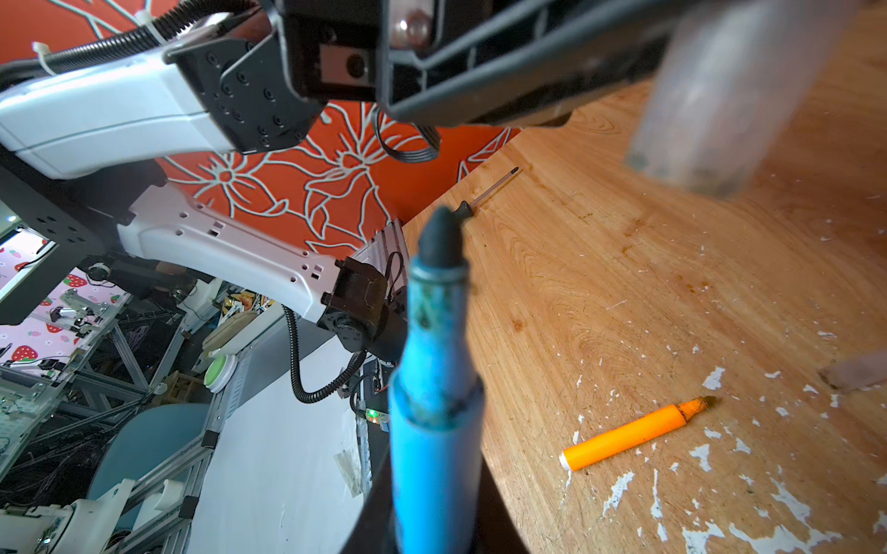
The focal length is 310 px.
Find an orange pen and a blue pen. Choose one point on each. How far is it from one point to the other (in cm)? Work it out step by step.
Orange pen: pixel (670, 418), depth ≈ 23.7 cm
Blue pen: pixel (432, 495), depth ≈ 4.9 cm
Difference in the image plane ≈ 19.6 cm
Depth difference = 23.7 − 4.9 = 18.8 cm
Total distance = √(difference in the image plane² + depth difference²) = √(19.6² + 18.8²) = 27.2 cm
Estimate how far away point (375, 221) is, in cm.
69.3
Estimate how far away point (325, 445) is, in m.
0.442
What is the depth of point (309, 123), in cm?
17.9
